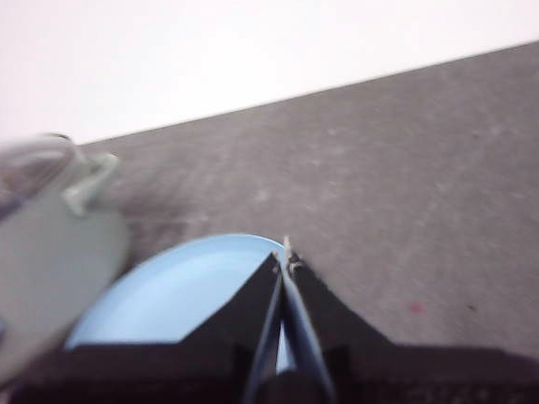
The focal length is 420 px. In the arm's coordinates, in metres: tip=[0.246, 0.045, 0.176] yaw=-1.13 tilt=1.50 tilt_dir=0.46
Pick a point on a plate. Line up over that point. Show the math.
Plate: pixel (178, 288)
Going straight down, the gripper lands: below the image
Error right in the image ≈ -0.136 m
Error up in the image ≈ 0.199 m
Image right, in the arm's axes = (cos(yaw), sin(yaw)) = (cos(-1.13), sin(-1.13)) = (0.427, -0.904)
Image up, in the arm's axes = (-sin(yaw), cos(yaw)) = (0.904, 0.427)
Move = error right * image right + error up * image up = -0.136 * (0.427, -0.904) + 0.199 * (0.904, 0.427) = (0.122, 0.208) m
New position = tip + move = (0.246, 0.045) + (0.122, 0.208) = (0.368, 0.253) m
Length of the move = sqrt(0.122^2 + 0.208^2) = 0.241 m
Lined up before the move (within 0.02 m)? 0.241 >= 0.02, so no
